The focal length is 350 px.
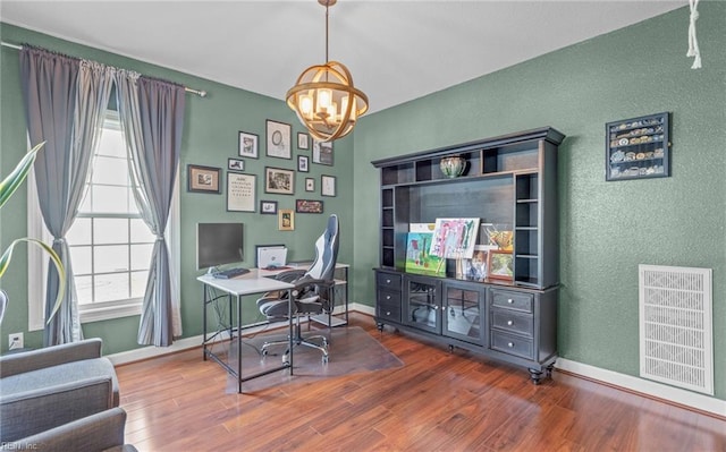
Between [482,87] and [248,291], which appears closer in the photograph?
[248,291]

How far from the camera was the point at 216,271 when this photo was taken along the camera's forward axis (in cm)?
333

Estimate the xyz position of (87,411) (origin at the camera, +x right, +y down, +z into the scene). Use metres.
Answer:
(-1.09, 0.74, 1.39)

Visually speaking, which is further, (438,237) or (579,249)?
(438,237)

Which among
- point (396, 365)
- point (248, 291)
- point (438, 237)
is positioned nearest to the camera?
point (248, 291)

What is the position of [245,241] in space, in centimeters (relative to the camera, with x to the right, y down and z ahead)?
(-128, 17, 381)

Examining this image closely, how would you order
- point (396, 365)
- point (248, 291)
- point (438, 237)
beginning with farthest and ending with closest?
1. point (438, 237)
2. point (396, 365)
3. point (248, 291)

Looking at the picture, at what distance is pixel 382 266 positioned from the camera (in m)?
4.11

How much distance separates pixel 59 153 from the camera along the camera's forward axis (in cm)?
269

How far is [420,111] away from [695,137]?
2482 mm

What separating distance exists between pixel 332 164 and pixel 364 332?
2194mm

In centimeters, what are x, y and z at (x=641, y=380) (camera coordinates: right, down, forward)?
(203, 112, 256)

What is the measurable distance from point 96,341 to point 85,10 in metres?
2.27

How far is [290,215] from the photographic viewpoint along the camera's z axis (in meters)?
4.23

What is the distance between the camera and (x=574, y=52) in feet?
9.55

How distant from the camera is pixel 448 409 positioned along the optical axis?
236 cm

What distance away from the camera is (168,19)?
258 cm

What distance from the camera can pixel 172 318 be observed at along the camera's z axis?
3264 millimetres

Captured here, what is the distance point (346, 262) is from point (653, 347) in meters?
3.35

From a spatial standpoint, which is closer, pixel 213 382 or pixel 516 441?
pixel 516 441

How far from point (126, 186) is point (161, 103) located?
82cm

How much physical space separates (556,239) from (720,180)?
3.48ft

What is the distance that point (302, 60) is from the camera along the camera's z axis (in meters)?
3.21
